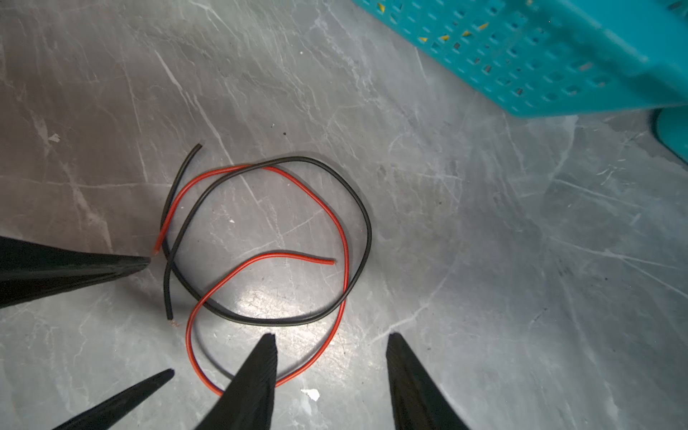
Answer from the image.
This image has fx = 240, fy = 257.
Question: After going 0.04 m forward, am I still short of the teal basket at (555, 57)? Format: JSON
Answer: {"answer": true}

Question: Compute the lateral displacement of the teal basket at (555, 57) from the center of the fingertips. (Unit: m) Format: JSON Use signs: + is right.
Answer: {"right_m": 0.096}

